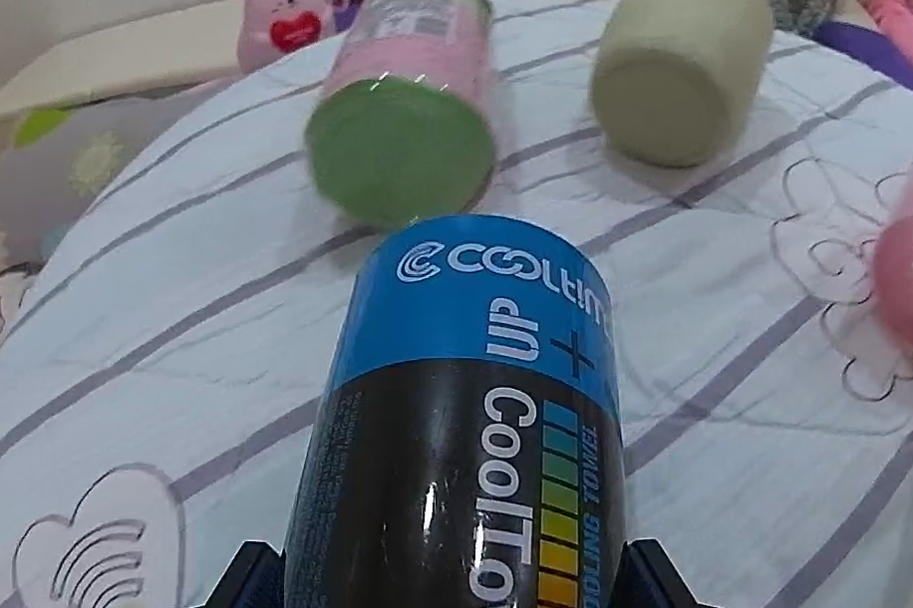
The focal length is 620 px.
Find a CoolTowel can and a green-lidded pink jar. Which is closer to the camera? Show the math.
CoolTowel can: at (460, 514), depth ≈ 8.5 cm
Green-lidded pink jar: at (406, 106), depth ≈ 17.2 cm
Compare the depths: 8.5 < 17.2
Closer: CoolTowel can
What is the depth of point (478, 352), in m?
0.102
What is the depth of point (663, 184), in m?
0.221
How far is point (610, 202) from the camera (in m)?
0.216
